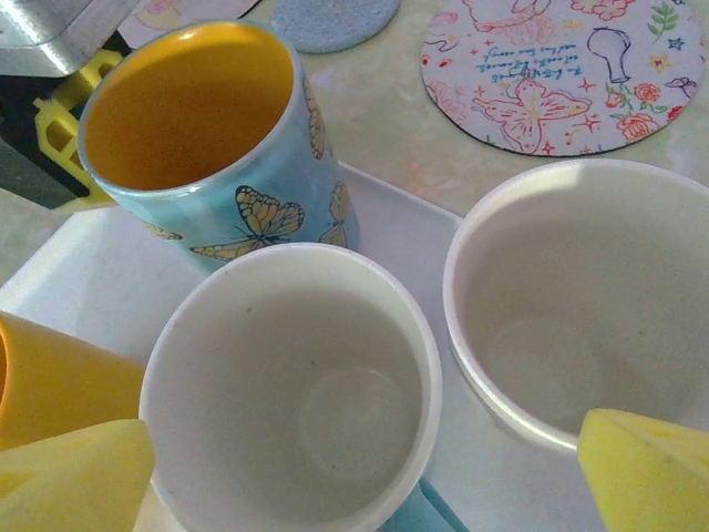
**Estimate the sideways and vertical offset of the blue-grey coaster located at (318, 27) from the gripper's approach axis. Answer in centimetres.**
The gripper should go 3.2 centimetres to the left and 10.2 centimetres up.

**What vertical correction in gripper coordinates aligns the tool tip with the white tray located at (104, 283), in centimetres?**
In the gripper frame, the vertical correction needed to align with the white tray located at (104, 283) is 5.0 centimetres down.

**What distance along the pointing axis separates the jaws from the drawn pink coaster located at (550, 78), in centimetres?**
22.9 centimetres.

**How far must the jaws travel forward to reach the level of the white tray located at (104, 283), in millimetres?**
170 millimetres forward.

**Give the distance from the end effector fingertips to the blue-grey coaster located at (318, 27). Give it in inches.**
It measures 12.9 inches.

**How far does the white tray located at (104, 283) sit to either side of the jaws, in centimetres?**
Looks like 16.1 centimetres to the left.

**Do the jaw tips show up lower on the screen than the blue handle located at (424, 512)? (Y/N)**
N.

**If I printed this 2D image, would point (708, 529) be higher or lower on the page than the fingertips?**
Point (708, 529) is lower in the 2D image.

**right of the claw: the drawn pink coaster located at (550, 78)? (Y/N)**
Y.

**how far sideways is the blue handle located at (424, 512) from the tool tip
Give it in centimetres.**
About 1.5 centimetres to the right.

